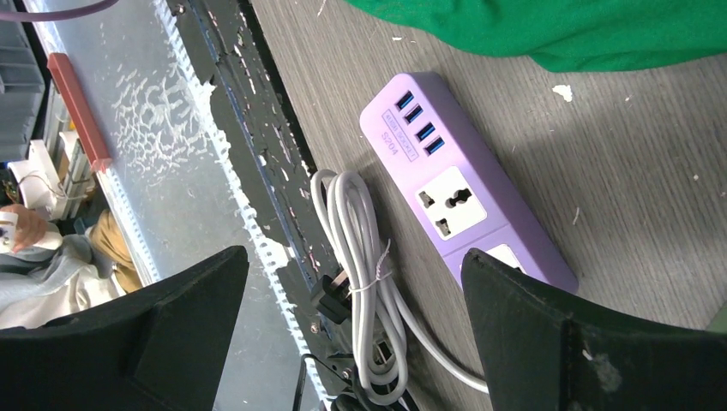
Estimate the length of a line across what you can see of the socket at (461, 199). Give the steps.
Real span ≈ 5.6 cm
Edge pixels: (422, 226), (503, 171)
Span in the image = √((503 − 422)² + (226 − 171)²) = 98 px
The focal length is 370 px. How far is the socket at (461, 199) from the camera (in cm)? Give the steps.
Depth = focal length × real span / span in the image = 370 × 5.6 / 98 = 21.1 cm
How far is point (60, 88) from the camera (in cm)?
64.2
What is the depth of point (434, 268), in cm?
26.6
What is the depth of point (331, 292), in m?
0.305
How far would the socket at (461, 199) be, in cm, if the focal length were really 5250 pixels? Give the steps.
Depth = focal length × real span / span in the image = 5250 × 5.6 / 98 = 300.0 cm
